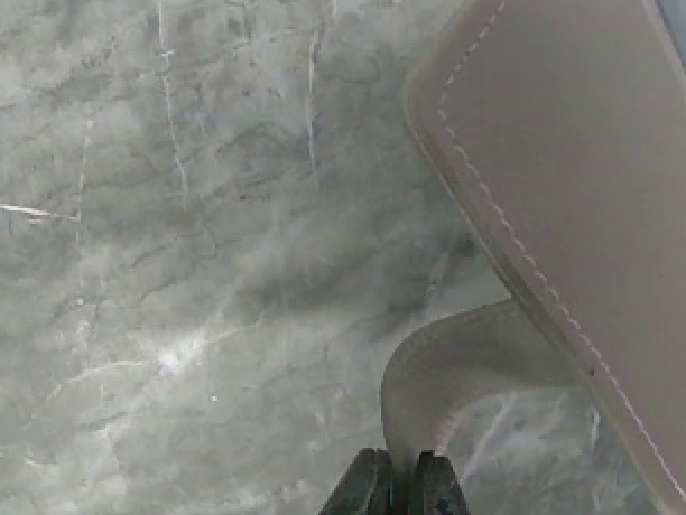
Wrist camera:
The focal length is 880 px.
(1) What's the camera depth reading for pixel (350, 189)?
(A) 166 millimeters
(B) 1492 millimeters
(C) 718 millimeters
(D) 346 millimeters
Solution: (A)
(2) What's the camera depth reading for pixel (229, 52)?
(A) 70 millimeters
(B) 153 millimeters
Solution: (B)
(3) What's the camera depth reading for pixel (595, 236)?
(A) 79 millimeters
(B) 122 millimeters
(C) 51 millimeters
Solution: (B)
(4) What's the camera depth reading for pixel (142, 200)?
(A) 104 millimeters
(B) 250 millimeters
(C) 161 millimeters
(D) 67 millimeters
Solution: (C)
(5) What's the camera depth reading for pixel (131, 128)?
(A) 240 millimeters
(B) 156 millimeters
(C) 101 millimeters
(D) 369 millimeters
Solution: (B)
